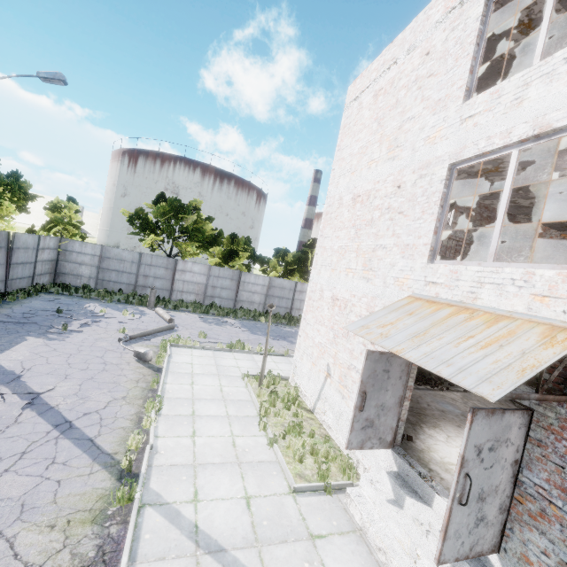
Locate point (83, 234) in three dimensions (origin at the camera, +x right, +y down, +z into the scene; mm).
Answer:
(-17694, -4355, 25109)

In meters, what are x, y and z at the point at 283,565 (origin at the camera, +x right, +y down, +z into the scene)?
(-0.01, 4.53, 4.55)

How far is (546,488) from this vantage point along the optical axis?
3762mm

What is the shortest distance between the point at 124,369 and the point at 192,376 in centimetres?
239

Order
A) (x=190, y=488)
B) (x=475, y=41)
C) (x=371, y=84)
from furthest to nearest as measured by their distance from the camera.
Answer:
1. (x=371, y=84)
2. (x=475, y=41)
3. (x=190, y=488)

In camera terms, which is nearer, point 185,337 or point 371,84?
point 371,84

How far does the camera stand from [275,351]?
16188mm

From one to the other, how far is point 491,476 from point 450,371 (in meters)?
1.68

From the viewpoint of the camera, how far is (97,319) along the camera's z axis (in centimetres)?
1541

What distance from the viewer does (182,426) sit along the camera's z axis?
761 centimetres

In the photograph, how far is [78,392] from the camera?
8.26 metres

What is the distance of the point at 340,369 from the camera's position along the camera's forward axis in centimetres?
869

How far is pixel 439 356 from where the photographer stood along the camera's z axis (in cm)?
403

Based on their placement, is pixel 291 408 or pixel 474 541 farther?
pixel 291 408

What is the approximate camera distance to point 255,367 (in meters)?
13.1

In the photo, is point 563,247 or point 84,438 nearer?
point 84,438

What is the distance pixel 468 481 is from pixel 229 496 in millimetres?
4324

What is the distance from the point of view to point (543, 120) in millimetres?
4551

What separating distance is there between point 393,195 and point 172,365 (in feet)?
33.2

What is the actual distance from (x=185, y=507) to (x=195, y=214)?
2359 centimetres

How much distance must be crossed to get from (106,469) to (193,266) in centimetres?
2114

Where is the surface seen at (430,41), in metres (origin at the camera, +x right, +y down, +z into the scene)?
(3.83, -6.34, 7.41)

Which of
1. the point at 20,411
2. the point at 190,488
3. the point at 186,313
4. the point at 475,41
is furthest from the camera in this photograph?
the point at 186,313
